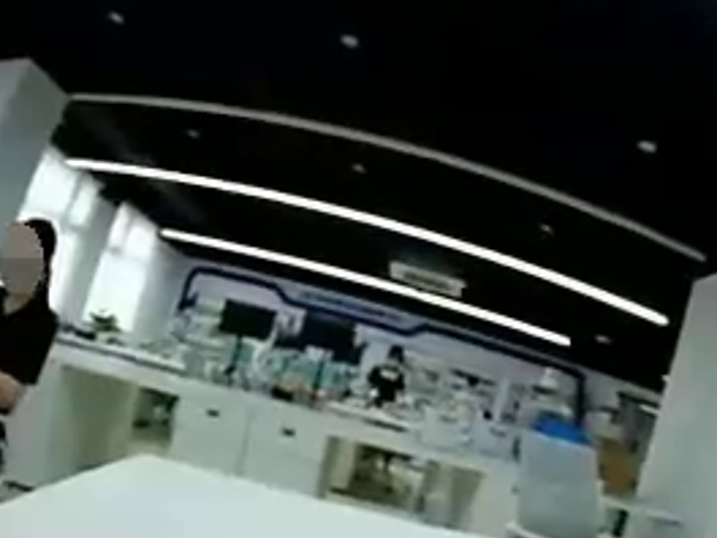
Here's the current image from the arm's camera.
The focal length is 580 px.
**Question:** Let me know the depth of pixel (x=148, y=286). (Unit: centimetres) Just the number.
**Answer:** 489

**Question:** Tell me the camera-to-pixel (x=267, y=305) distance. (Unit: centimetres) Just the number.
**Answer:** 503

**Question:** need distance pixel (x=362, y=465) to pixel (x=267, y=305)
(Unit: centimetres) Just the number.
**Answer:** 161

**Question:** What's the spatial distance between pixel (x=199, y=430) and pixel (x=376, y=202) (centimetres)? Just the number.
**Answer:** 223

